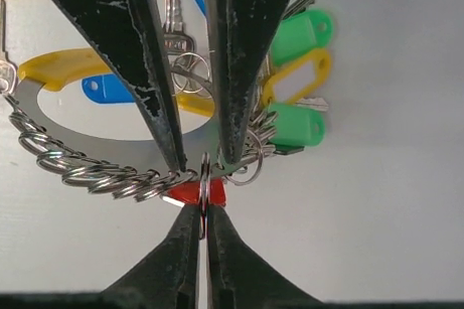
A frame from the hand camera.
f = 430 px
If objects are stored in an array ordered by image column, with index 0 at the left, which gets the last index: the blue tag at (105, 90) or the yellow-tagged key at (303, 74)?
The yellow-tagged key
To grab the yellow-tagged key at (303, 74) from the side while staying clear of the blue tag at (105, 90), approach from its left or right side, camera's view?
Right
